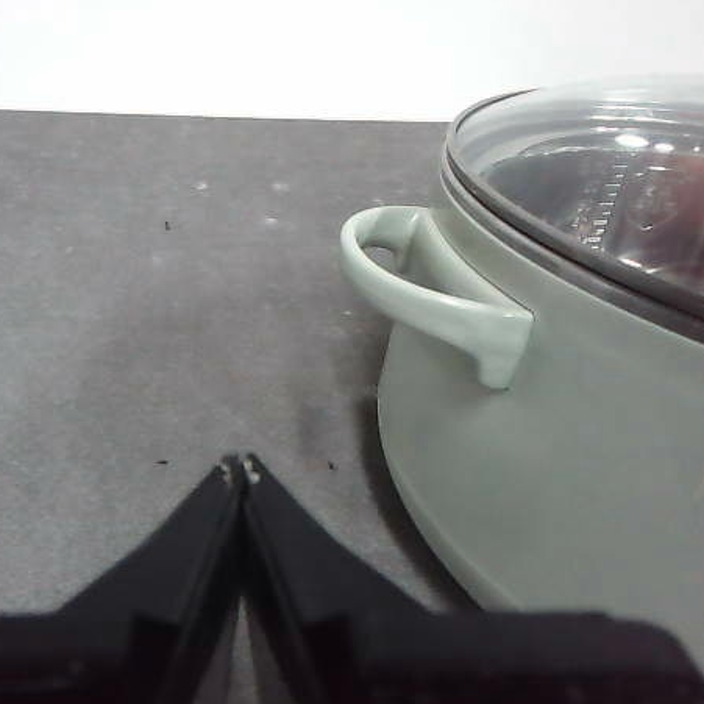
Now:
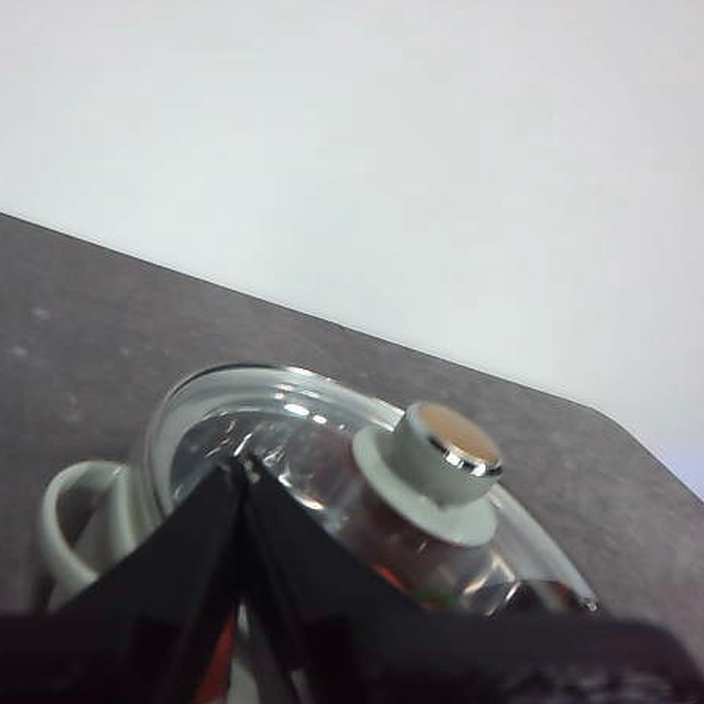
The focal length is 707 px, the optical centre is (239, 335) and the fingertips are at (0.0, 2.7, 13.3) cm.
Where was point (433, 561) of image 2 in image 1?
out of view
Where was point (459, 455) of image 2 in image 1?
out of view
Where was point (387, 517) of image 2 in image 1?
out of view
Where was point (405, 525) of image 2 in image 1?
out of view
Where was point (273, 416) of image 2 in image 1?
[604, 152]
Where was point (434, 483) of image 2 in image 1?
out of view
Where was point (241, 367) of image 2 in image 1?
[539, 97]
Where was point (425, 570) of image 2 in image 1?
out of view
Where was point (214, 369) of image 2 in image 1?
[500, 98]
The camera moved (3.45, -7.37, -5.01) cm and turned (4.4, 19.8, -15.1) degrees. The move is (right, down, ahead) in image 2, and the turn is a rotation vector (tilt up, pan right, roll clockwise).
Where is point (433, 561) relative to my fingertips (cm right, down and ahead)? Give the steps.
Match in image 1: out of view, so can't triangulate
Depth by eye: about 29.6 cm
Right of the camera = (x - centre x) * depth / focal length = (433 - 239) * 29.6 / 707 = 8.1 cm
Down from the camera = (y - centre y) * depth / focal length = (561 - 335) * 29.6 / 707 = 9.5 cm
From the fingertips = (right, down, depth) - fingertips = (8.1, 9.5, 29.6) - (0.0, 2.7, 13.3) = (8.1, 6.8, 16.3) cm
Between the fingers? no
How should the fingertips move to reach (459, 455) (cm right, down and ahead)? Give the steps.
Match in image 1: out of view, so can't triangulate
Depth by eye: about 28.4 cm
Right of the camera = (x - centre x) * depth / focal length = (459 - 239) * 28.4 / 707 = 8.8 cm
Down from the camera = (y - centre y) * depth / focal length = (455 - 335) * 28.4 / 707 = 4.8 cm
From the fingertips = (right, down, depth) - fingertips = (8.8, 4.8, 28.4) - (0.0, 2.7, 13.3) = (8.8, 2.1, 15.1) cm
Between the fingers? no
